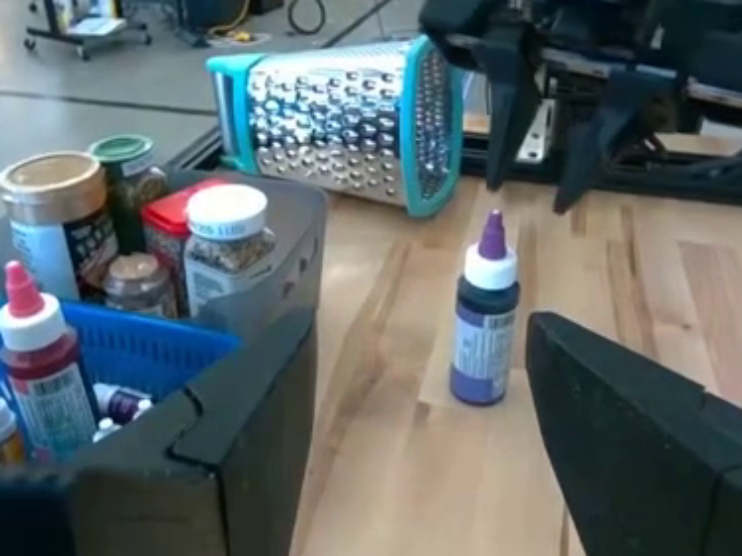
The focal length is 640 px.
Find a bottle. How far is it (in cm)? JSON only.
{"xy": [481, 333], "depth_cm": 35.3}
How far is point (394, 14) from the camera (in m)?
4.420
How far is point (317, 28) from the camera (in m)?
4.300
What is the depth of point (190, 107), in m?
3.211
